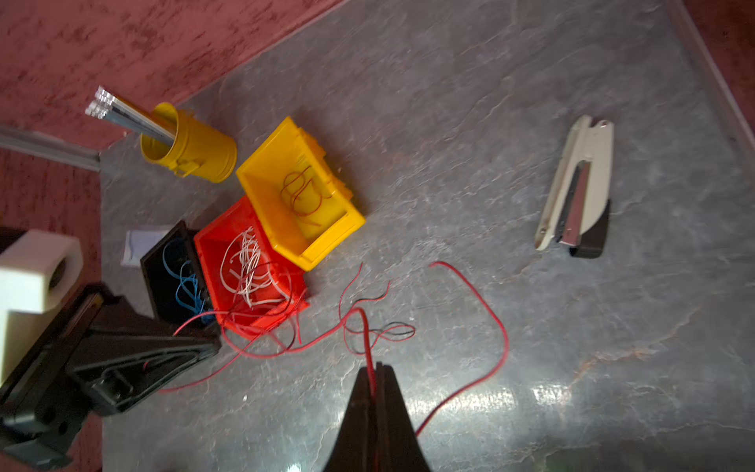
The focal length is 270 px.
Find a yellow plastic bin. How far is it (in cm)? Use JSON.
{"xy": [308, 213], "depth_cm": 45.1}
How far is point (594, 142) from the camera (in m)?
0.302
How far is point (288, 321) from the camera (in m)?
0.445
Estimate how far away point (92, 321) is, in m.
0.186
